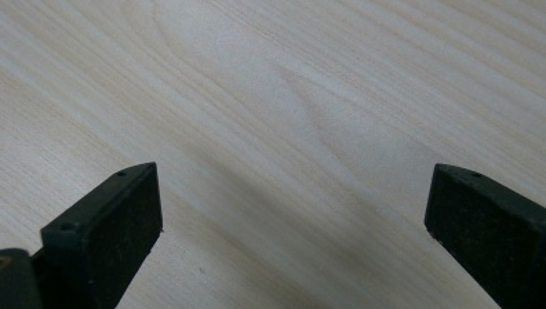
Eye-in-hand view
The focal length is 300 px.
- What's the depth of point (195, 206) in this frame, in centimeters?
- Point (195, 206) sits about 12 cm away.
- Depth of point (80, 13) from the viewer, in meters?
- Approximately 0.14 m.
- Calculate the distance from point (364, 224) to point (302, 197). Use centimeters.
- Somewhere around 3 cm.
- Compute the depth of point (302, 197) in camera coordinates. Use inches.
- Estimated at 5 in.
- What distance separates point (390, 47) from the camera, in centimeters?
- Close to 13 cm.
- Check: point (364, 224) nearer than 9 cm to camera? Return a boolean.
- false
